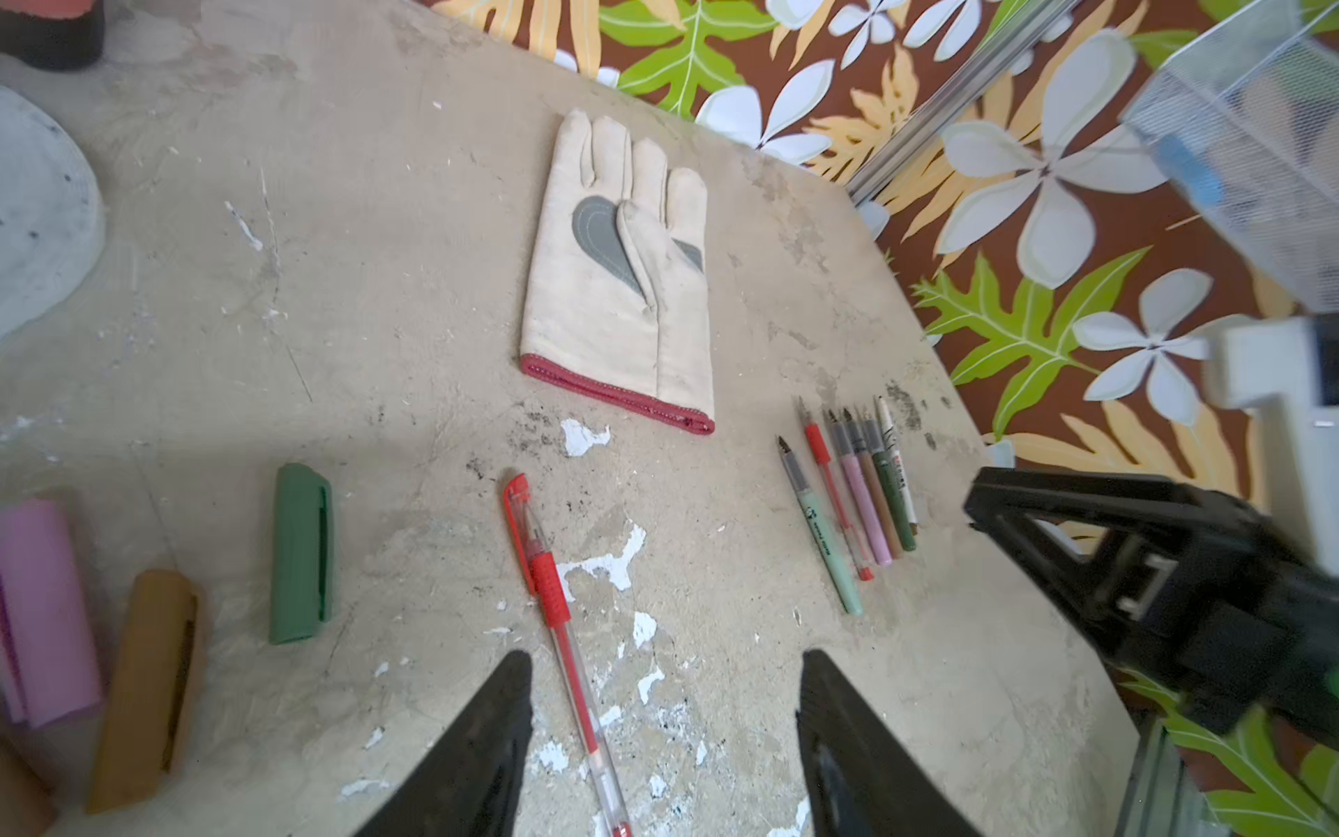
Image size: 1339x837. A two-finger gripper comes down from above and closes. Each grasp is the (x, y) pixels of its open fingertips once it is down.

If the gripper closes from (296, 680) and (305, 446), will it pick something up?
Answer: Yes

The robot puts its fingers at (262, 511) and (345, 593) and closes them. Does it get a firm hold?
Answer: No

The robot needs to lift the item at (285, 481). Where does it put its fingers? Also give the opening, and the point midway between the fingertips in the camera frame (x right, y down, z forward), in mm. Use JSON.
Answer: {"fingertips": [[229, 562], [368, 544]], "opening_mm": 39, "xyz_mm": [-130, 47, 168]}

